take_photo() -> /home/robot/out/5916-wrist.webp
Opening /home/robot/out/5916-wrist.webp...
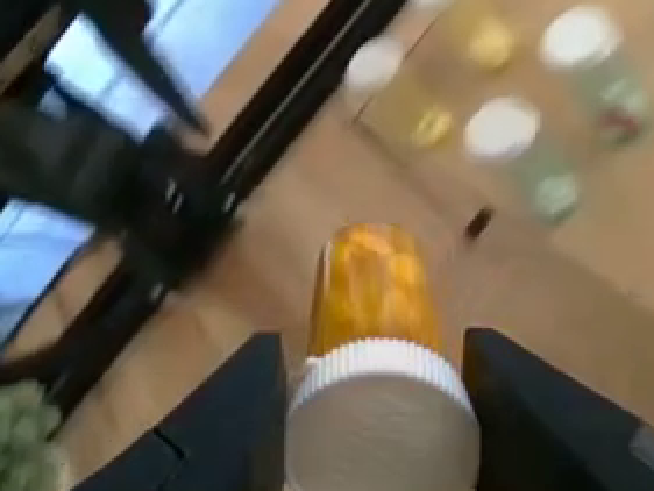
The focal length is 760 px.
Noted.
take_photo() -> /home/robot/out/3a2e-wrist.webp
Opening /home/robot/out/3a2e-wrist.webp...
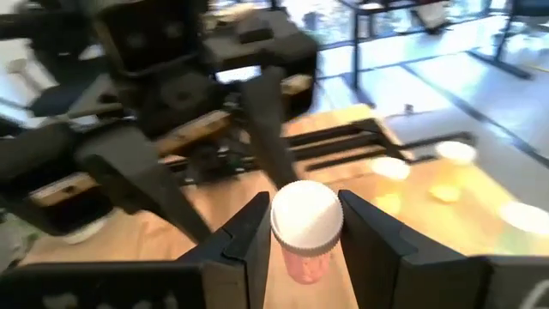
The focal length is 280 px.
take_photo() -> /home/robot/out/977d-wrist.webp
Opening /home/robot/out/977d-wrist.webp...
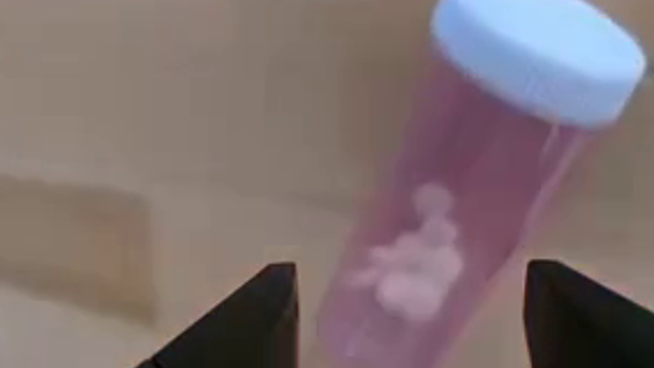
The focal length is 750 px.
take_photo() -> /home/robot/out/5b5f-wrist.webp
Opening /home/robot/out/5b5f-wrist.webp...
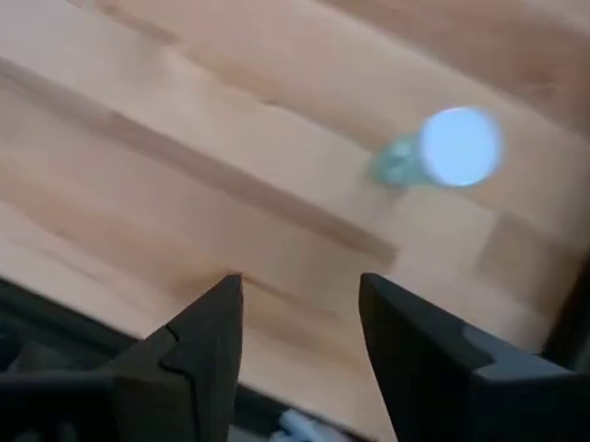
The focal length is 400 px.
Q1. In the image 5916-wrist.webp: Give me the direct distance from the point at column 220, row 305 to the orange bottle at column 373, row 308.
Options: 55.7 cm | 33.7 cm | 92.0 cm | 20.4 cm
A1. 55.7 cm

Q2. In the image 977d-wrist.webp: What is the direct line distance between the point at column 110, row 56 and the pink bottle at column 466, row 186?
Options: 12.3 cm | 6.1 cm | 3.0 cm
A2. 6.1 cm

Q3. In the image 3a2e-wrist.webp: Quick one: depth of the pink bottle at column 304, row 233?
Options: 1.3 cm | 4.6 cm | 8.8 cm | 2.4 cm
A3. 8.8 cm

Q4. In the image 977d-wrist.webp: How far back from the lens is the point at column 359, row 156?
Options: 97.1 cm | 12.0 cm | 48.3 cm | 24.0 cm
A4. 12.0 cm

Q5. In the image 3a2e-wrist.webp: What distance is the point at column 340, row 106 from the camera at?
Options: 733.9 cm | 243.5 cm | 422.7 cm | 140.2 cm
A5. 243.5 cm

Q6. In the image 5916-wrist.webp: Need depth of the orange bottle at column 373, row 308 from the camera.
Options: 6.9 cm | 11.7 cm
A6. 11.7 cm

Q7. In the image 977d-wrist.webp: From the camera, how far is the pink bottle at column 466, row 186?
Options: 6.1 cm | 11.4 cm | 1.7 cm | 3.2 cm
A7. 11.4 cm

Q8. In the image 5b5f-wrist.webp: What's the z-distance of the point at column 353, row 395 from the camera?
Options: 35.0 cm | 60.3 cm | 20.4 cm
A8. 20.4 cm

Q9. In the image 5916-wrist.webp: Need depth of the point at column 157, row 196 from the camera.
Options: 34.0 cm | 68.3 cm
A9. 68.3 cm

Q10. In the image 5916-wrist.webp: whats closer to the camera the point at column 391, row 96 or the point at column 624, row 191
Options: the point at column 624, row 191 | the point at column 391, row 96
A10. the point at column 624, row 191

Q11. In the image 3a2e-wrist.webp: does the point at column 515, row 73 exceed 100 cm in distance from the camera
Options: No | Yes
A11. Yes

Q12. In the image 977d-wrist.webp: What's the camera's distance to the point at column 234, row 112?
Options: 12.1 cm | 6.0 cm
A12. 12.1 cm

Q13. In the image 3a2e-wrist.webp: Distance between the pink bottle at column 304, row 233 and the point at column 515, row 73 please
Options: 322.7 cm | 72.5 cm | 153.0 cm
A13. 322.7 cm

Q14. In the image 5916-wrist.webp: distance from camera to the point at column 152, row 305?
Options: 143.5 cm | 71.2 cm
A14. 71.2 cm

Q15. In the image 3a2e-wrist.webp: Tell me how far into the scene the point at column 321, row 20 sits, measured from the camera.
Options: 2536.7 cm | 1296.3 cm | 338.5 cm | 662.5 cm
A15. 338.5 cm

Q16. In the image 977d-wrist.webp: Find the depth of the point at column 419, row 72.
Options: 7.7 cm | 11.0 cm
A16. 11.0 cm

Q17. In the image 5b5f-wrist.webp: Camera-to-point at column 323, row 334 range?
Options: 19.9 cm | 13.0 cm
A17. 19.9 cm

